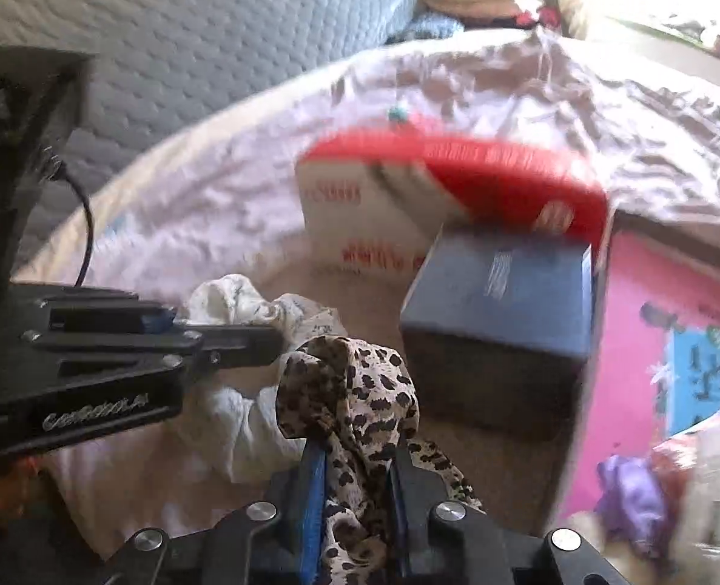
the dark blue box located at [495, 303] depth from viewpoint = 14 cm
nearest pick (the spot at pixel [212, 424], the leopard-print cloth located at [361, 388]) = the leopard-print cloth located at [361, 388]
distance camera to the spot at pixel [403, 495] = 8 cm
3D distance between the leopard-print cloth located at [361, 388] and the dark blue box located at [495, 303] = 6 cm
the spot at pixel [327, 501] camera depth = 9 cm
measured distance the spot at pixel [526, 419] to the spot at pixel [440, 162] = 13 cm
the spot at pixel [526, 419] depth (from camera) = 14 cm
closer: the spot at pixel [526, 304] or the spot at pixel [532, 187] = the spot at pixel [526, 304]
